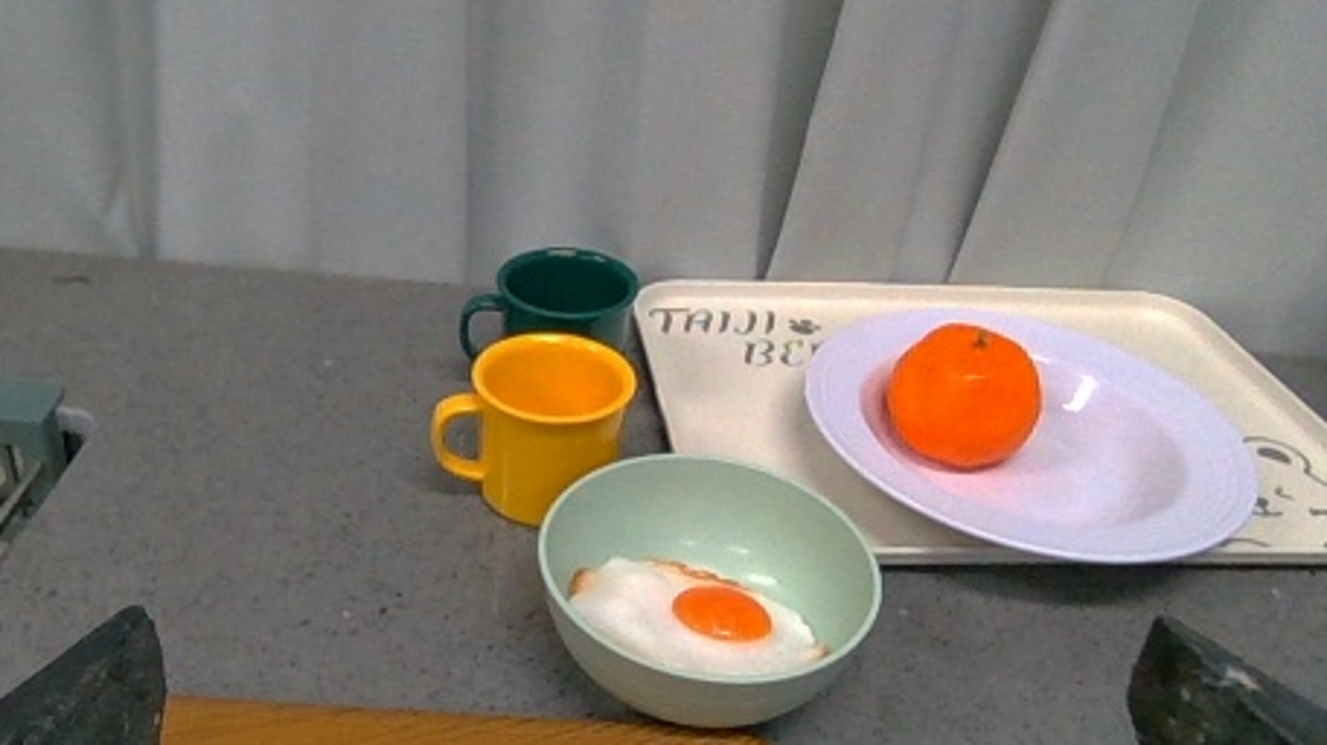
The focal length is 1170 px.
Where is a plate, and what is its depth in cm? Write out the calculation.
Location: (1130, 472)
Edge pixels: (811, 368), (1253, 504)
Size in pixels = sqrt((1253 - 811)^2 + (504 - 368)^2) = 462 px
Physical size ≈ 22.6 cm
Depth = focal length * physical size / size in pixels = 1170 * 22.6 / 462 = 57.2 cm
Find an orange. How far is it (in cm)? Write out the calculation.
Location: (961, 385)
Edge pixels: (893, 368), (1034, 424)
Size in pixels = sqrt((1034 - 893)^2 + (424 - 368)^2) = 152 px
Physical size ≈ 7.5 cm
Depth = focal length * physical size / size in pixels = 1170 * 7.5 / 152 = 57.7 cm
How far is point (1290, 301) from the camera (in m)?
0.74
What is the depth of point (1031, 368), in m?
0.59
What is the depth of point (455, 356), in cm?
69.3
